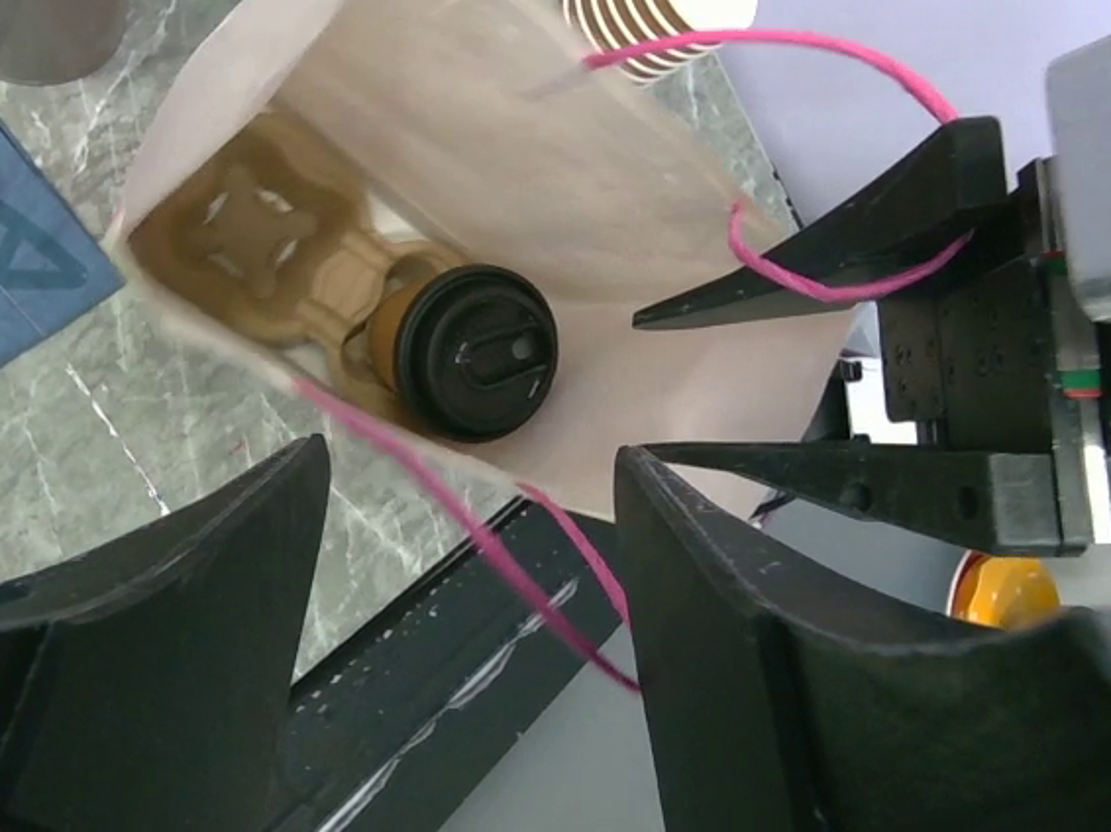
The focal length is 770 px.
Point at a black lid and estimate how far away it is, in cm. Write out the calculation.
Location: (477, 340)
Opposite edges: (476, 265), (476, 440)
Size in the image = 440 - 265 = 175 px
Actual size ~ 8.5 cm
Distance = focal length * actual size / size in the image = 770 * 8.5 / 175 = 37.4 cm
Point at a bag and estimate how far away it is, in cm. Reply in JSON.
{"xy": [287, 110], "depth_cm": 40.6}
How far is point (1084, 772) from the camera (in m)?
0.04
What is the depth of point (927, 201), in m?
0.17
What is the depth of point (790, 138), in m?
0.75
